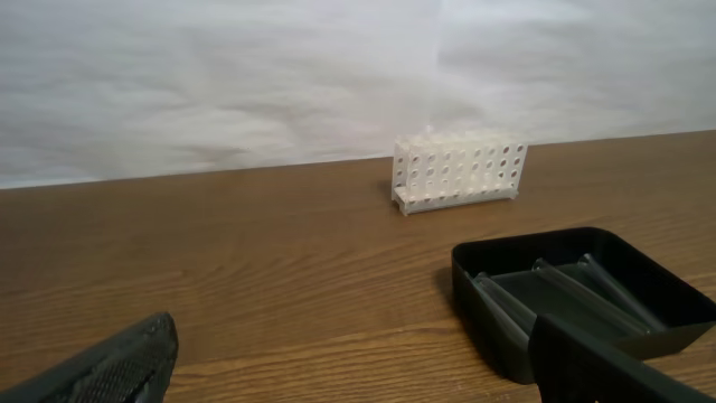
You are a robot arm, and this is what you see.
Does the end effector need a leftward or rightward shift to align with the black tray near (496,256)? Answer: right
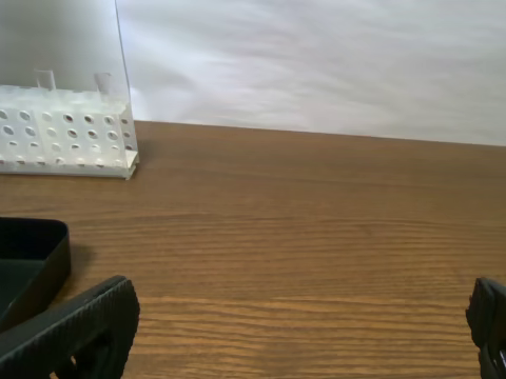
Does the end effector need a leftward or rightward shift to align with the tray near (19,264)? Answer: left
